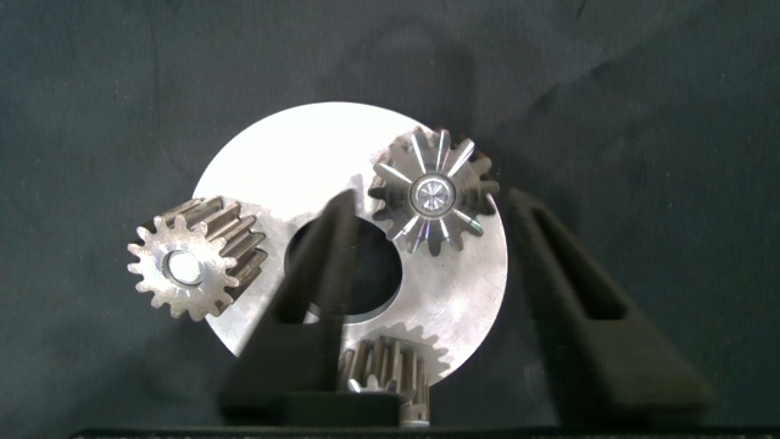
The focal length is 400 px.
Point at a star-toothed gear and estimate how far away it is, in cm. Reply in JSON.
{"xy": [199, 255], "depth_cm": 14.0}
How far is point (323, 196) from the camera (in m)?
0.160
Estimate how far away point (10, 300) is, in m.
0.191
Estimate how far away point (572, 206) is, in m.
0.160
